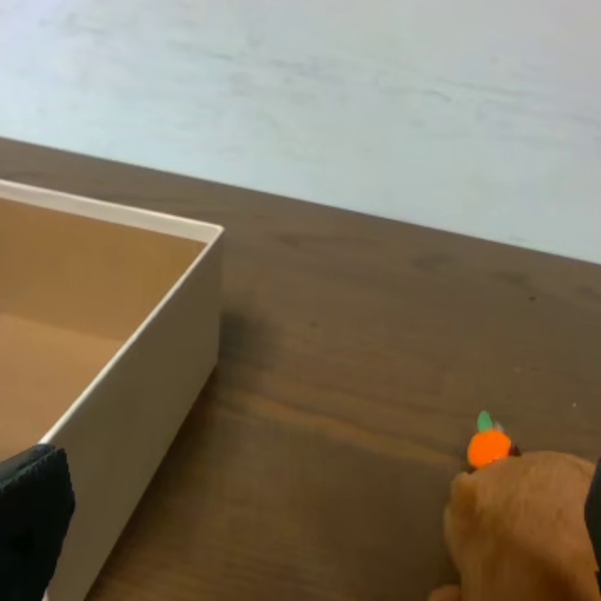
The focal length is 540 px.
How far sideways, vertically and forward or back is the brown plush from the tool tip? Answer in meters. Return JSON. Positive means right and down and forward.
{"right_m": 0.076, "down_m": 0.102, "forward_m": 0.077}
